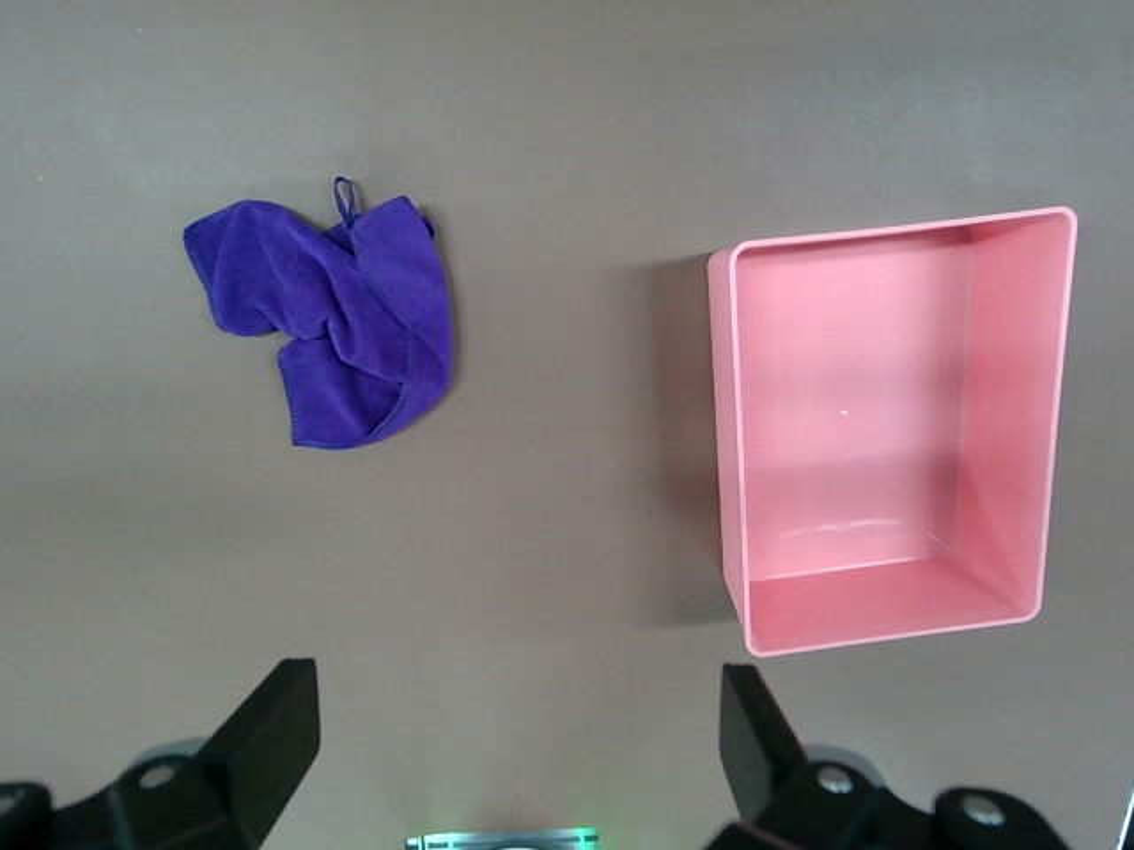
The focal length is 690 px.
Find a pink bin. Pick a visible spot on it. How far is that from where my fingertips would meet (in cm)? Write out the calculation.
Where the fingertips would meet: at (526, 677), depth ~ 16.4 cm
Pink bin: at (888, 362), depth ~ 58.3 cm
Forward = object depth - fingertip depth = 58.3 - 16.4 = 41.9 cm
Right of the fingertips ~ 28.1 cm
Down from the fingertips ~ -11.6 cm
Total distance = sqrt(forward**2 + right**2 + down**2) = sqrt(41.9**2 + 28.1**2 + (-11.6)**2) = 51.8 cm
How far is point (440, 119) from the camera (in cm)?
51.9
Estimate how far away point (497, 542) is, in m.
0.613
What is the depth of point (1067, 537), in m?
0.640
